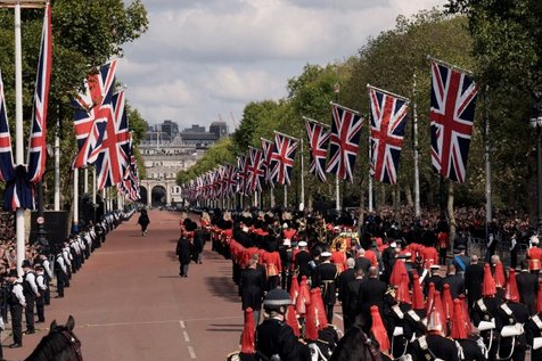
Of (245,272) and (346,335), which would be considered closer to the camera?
(346,335)

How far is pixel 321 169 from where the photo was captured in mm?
59803

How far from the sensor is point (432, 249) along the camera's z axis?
34913 mm

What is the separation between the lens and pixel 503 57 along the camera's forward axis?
5309 centimetres

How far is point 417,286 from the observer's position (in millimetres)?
21606

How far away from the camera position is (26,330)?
112 ft

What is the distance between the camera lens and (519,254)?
48.6 meters

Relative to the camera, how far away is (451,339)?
16429mm

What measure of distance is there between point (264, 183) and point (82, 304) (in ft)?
128

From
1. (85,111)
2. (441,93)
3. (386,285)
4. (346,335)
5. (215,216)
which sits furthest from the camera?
(215,216)

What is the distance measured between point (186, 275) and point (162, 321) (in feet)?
46.6

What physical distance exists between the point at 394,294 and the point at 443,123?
15.5 meters

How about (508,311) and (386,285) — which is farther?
(386,285)

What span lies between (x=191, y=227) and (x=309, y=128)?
12675 mm

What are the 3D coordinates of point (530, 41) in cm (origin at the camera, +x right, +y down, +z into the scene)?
(1000, -538, 5373)

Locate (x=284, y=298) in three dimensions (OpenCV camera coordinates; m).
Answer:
(0.13, 1.14, 13.49)

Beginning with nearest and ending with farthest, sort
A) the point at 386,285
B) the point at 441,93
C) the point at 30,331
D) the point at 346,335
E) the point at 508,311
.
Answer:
the point at 346,335 → the point at 508,311 → the point at 386,285 → the point at 30,331 → the point at 441,93

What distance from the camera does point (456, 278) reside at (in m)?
25.4

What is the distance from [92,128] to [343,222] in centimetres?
1185

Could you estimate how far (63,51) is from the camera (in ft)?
206

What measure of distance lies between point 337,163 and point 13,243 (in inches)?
489

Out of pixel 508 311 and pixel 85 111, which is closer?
pixel 508 311

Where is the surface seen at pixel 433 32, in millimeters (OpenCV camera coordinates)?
(8506, -7765, 73263)
